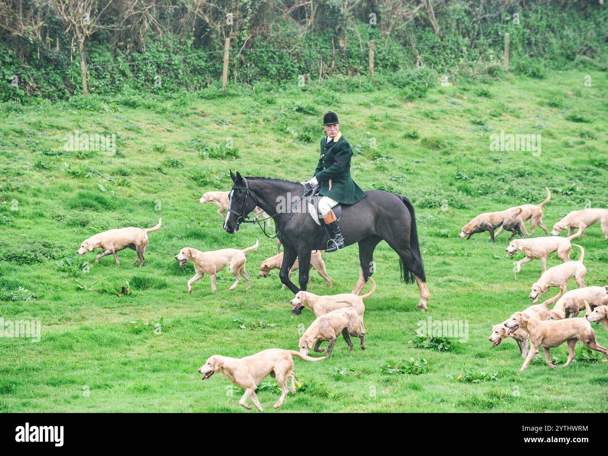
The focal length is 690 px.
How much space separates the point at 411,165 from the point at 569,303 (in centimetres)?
1204

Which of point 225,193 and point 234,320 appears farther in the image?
point 225,193

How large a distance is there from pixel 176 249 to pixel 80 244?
2.23 m

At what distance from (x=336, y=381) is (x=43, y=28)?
21.4m

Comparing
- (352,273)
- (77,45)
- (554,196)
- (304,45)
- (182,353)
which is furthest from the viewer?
(304,45)

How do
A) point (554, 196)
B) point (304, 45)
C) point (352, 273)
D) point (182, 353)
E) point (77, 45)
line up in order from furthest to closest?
point (304, 45) > point (77, 45) > point (554, 196) > point (352, 273) > point (182, 353)

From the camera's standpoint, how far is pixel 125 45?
91.5ft

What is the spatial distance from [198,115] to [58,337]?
15.0 metres

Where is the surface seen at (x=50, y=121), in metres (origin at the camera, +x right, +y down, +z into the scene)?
(-8.33, -3.48, 22.49)

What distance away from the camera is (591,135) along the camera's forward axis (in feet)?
91.6

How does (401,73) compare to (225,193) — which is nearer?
(225,193)

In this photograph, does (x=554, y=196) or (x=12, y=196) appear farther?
(x=554, y=196)

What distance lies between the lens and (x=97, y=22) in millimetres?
27334

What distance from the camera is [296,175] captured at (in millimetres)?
21640

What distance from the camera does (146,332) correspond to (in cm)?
1217

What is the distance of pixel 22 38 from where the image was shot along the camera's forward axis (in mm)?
25373

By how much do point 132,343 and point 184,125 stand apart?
1382 cm

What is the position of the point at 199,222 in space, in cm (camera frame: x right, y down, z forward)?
(-275, -15, 1802)

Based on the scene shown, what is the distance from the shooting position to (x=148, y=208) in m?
18.5

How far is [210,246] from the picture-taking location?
16.8 meters

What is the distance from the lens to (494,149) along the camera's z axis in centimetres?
2569

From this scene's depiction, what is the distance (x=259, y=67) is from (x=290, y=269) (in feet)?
57.0

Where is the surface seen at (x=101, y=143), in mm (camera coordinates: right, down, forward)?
(-6394, -2678, 21574)
